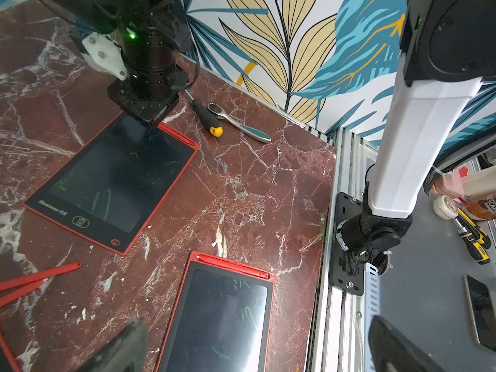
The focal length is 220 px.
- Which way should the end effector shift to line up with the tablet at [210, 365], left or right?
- left
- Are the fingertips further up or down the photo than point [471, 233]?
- down
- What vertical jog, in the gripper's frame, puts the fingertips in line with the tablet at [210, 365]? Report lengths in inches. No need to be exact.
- down 9 in
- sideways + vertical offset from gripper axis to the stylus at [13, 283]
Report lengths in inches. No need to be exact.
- left 11 in and down 4 in
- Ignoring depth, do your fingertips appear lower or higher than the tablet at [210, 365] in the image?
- higher
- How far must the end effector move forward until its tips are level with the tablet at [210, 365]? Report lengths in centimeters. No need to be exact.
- 11 cm
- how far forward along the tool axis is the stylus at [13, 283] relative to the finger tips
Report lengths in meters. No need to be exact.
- 0.13 m
